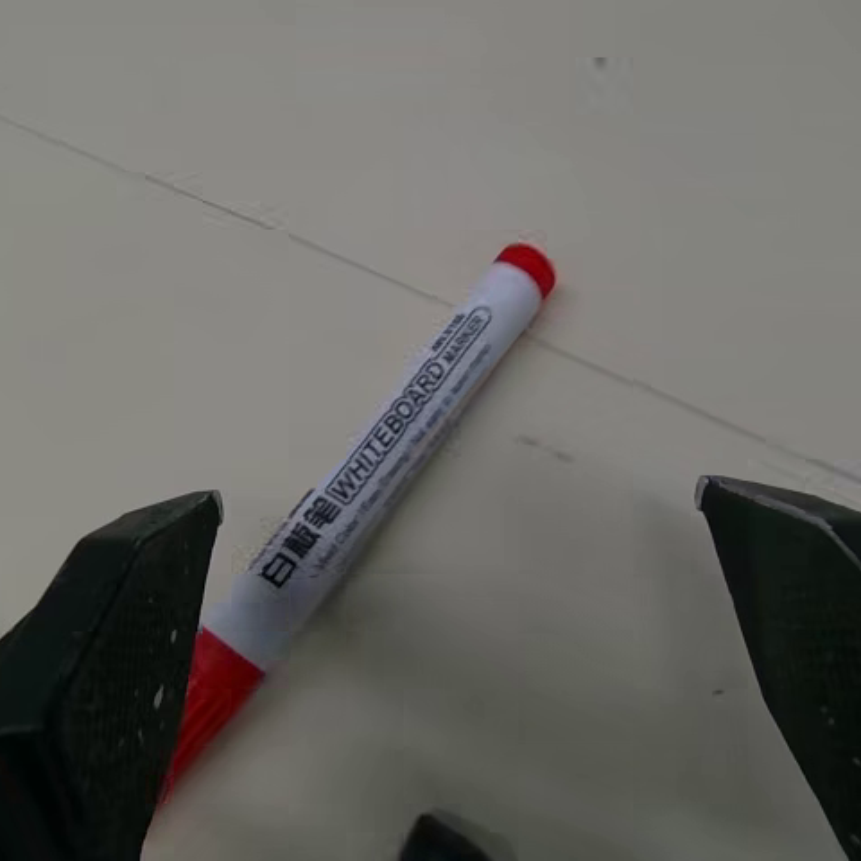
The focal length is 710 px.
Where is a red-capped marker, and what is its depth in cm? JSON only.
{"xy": [250, 628], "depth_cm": 12.0}
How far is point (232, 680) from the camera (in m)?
0.117
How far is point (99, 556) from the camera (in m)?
0.072
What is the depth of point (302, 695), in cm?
12.3
